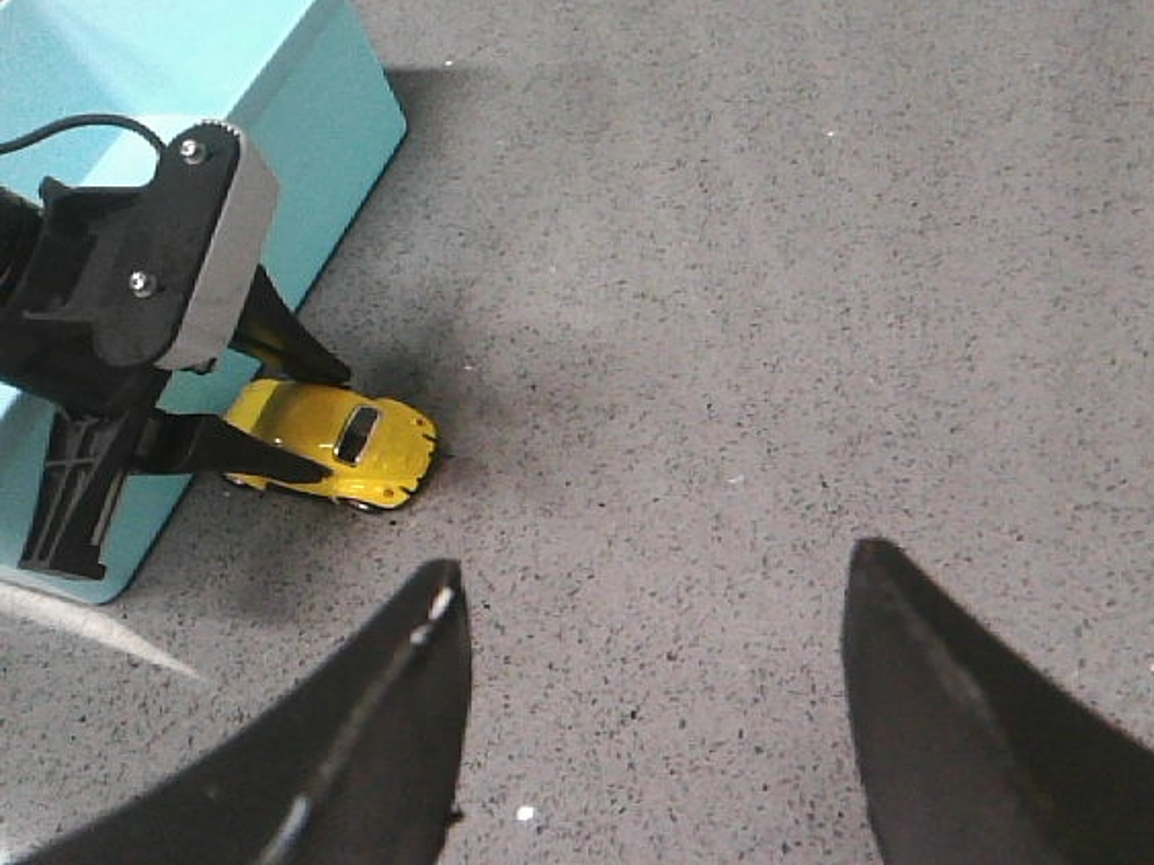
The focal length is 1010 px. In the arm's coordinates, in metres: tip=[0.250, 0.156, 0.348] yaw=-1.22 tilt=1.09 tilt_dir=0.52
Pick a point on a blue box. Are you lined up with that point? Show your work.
Blue box: pixel (302, 85)
Going straight down, the gripper lands: below the image
Offset right in the image ≈ -0.218 m
Offset up in the image ≈ 0.362 m
Image right, in the arm's axes = (cos(yaw), sin(yaw)) = (cos(-1.22), sin(-1.22)) = (0.344, -0.939)
Image up, in the arm's axes = (-sin(yaw), cos(yaw)) = (0.939, 0.344)
Move = offset right · image right + offset up · image up = -0.218 · (0.344, -0.939) + 0.362 · (0.939, 0.344) = (0.265, 0.329) m
Target = tip + move = (0.250, 0.156) + (0.265, 0.329) = (0.515, 0.485) m
Distance to move = √(0.265² + 0.329²) = 0.422 m
Lined up (within 0.02 m)? 0.422 ≥ 0.02, so no
